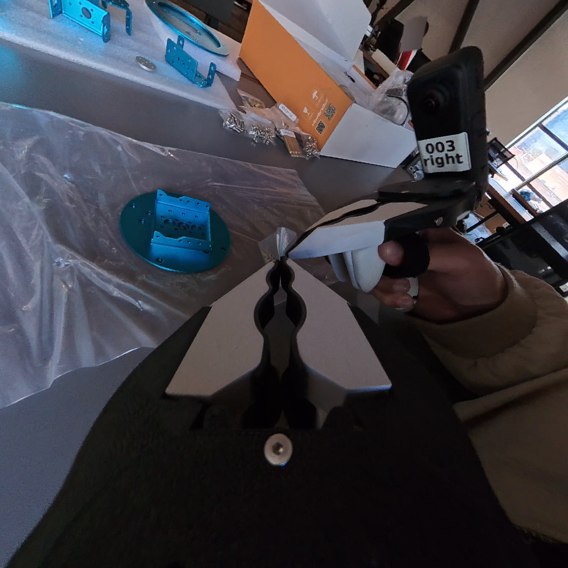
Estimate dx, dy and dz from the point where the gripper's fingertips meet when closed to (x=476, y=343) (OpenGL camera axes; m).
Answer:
(0.181, -0.070, -0.072)

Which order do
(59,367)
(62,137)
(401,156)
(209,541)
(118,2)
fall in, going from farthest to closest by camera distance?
1. (401,156)
2. (118,2)
3. (62,137)
4. (59,367)
5. (209,541)

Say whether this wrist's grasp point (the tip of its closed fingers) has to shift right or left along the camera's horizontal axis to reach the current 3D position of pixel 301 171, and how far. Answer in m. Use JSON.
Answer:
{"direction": "right", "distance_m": 0.026}

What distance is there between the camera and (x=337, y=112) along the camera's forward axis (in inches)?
14.22

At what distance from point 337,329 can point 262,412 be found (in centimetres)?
9.6

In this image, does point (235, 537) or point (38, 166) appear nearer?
point (235, 537)

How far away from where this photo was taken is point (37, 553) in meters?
0.04

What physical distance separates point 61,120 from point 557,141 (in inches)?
273.04

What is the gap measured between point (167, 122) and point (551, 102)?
6.94 meters

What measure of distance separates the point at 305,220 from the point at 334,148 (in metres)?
0.22

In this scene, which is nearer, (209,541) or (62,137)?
(209,541)

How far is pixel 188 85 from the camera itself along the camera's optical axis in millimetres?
305

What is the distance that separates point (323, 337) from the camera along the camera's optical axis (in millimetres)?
82

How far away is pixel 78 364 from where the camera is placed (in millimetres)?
117

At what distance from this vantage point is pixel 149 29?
33.2 centimetres

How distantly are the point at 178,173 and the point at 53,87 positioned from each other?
0.384 ft

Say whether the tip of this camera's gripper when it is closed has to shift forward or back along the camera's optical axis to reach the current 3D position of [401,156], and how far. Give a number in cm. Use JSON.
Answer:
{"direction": "forward", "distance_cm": 42.5}

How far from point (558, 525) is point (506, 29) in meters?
7.56

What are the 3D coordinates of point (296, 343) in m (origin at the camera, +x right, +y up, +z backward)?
(0.004, -0.020, -0.079)

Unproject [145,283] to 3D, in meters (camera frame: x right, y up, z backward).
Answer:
(-0.090, 0.000, -0.154)

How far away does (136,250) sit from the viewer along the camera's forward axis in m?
0.16

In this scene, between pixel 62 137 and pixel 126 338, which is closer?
pixel 126 338

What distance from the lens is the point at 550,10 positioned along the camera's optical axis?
397.3 cm

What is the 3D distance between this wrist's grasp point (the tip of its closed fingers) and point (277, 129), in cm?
29.6

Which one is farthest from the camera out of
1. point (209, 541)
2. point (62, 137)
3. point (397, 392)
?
point (62, 137)

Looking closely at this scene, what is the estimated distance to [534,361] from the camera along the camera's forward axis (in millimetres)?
210

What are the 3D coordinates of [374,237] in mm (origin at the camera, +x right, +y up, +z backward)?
(59, 31, -156)
